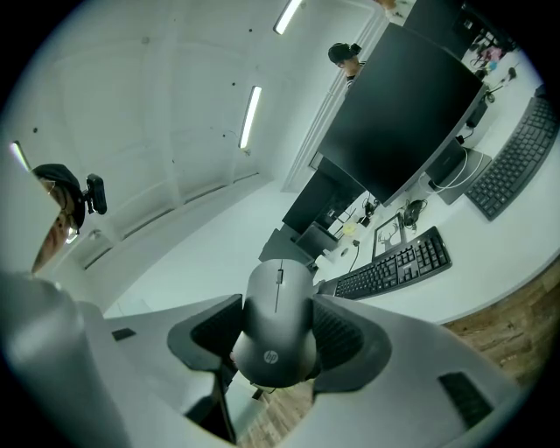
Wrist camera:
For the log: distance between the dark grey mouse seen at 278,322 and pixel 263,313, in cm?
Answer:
1.3 centimeters
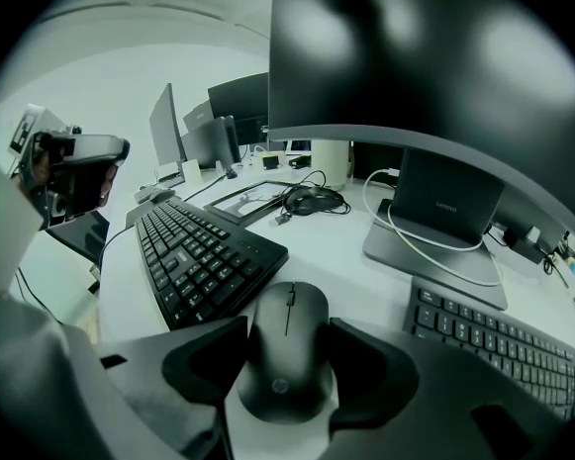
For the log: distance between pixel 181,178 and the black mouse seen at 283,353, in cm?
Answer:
99.3 centimeters
